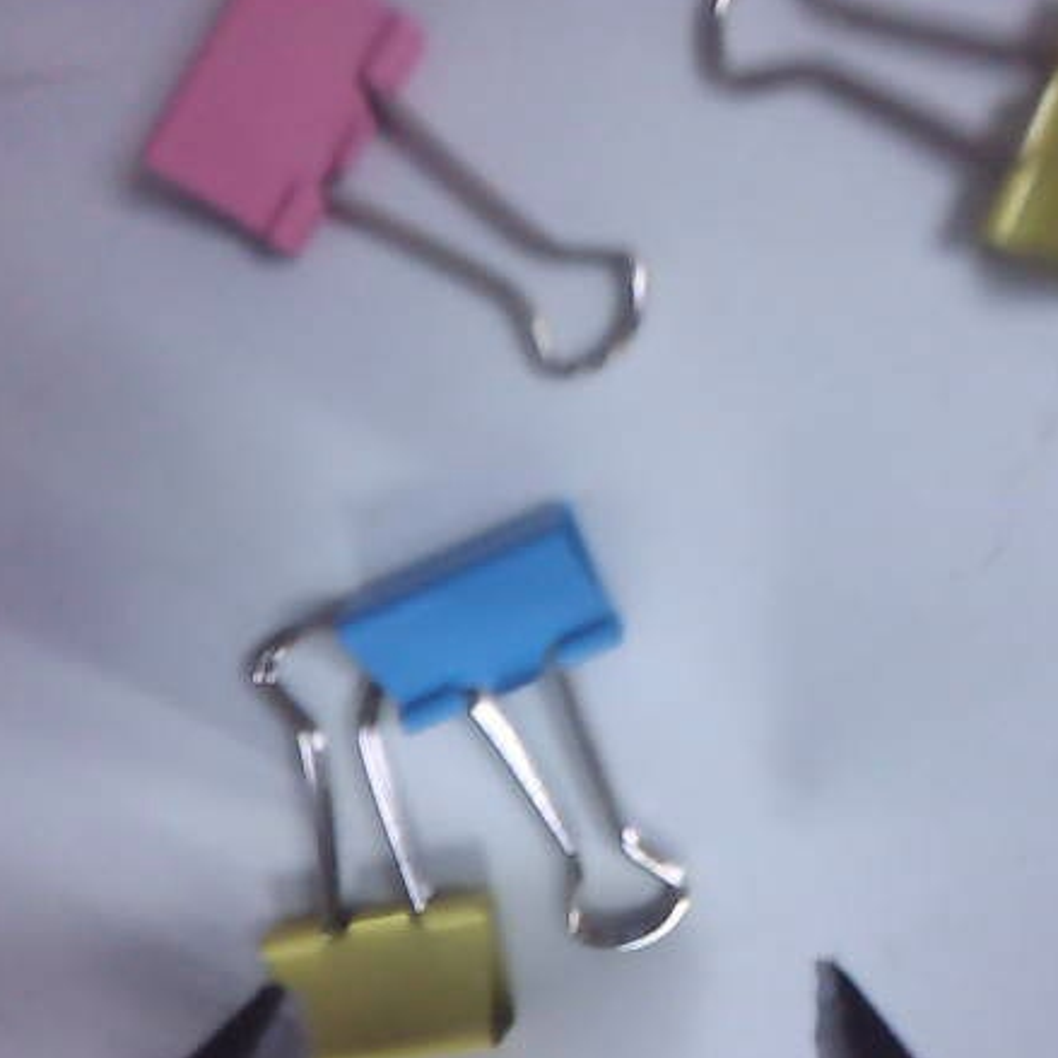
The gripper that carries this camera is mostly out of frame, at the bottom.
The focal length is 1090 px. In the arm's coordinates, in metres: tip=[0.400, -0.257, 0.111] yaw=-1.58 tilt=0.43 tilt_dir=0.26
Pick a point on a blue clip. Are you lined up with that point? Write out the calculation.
Blue clip: pixel (504, 608)
Spot straight below the gripper: (608, 884)
Gap right in the picture ≈ -0.009 m
Gap up in the picture ≈ 0.032 m
Picture right, in the arm's axes = (cos(yaw), sin(yaw)) = (cos(-1.58), sin(-1.58)) = (-0.009, -1.000)
Picture up, in the arm's axes = (-sin(yaw), cos(yaw)) = (1.000, -0.009)
Move = gap right × picture right + gap up × picture up = -0.009 × (-0.009, -1.000) + 0.032 × (1.000, -0.009) = (0.032, 0.009) m
Target = tip + move = (0.400, -0.257) + (0.032, 0.009) = (0.432, -0.248) m
Distance to move = √(0.032² + 0.009²) = 0.033 m
Lined up (within 0.02 m)? 0.033 ≥ 0.02, so no
